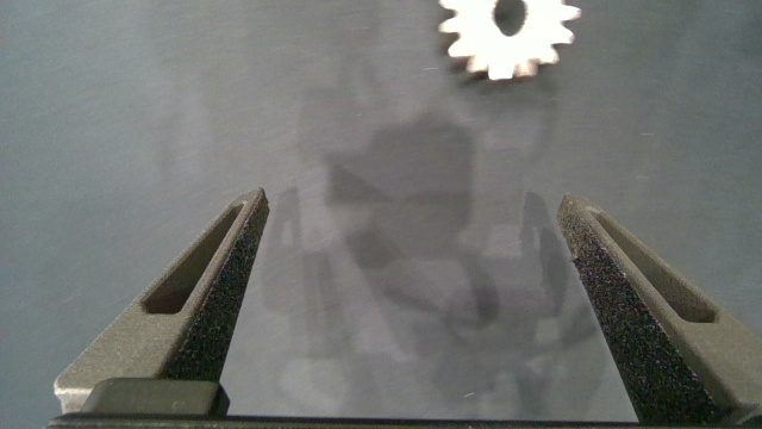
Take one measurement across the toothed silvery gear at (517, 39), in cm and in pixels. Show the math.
Real size ≈ 4.4 cm
Opposite edges: (457, 39), (573, 39)
Apparent size = 573 - 457 = 116 px
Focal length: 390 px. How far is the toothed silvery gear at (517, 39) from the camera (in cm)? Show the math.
Distance = focal length × real size / apparent size = 390 × 4.4 / 116 = 14.8 cm
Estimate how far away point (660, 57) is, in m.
0.148
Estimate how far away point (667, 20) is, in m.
0.145
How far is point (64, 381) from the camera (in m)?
0.063
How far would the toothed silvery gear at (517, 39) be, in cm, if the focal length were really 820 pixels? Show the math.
Distance = focal length × real size / apparent size = 820 × 4.4 / 116 = 31.1 cm
